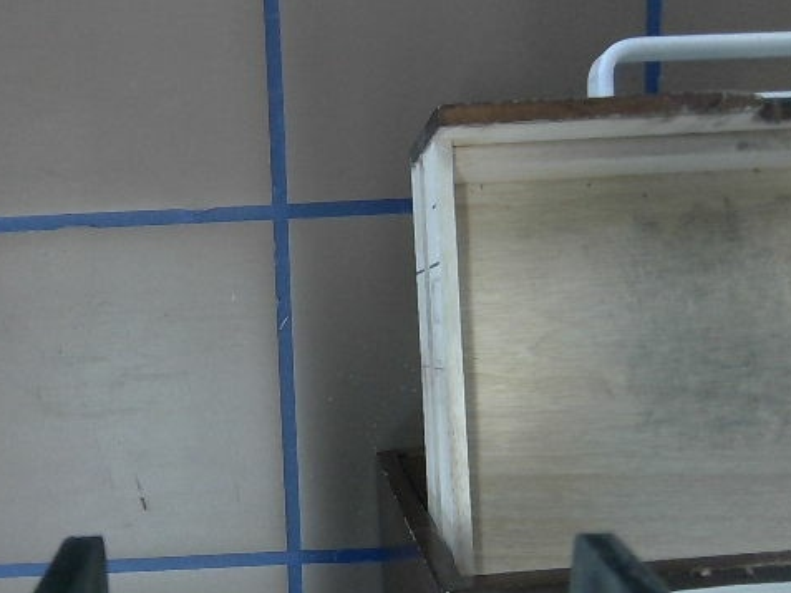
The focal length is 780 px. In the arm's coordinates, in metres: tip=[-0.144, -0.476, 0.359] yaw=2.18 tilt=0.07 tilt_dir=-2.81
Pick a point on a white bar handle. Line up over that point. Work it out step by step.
White bar handle: pixel (718, 45)
Where the gripper would land: (303, 337)
Gap right in the image ~ 0.192 m
Gap up in the image ~ 0.150 m
Image right, in the arm's axes = (cos(yaw), sin(yaw)) = (cos(2.18), sin(2.18)) = (-0.572, 0.820)
Image up, in the arm's axes = (-sin(yaw), cos(yaw)) = (-0.820, -0.572)
Move = gap right * image right + gap up * image up = 0.192 * (-0.572, 0.820) + 0.150 * (-0.820, -0.572) = (-0.233, 0.072) m
Target = tip + move = (-0.144, -0.476) + (-0.233, 0.072) = (-0.377, -0.404) m
Length of the move = sqrt((-0.233)**2 + 0.072**2) = 0.244 m
Lined up to begin with (within 0.02 m)? 0.244 >= 0.02, so no
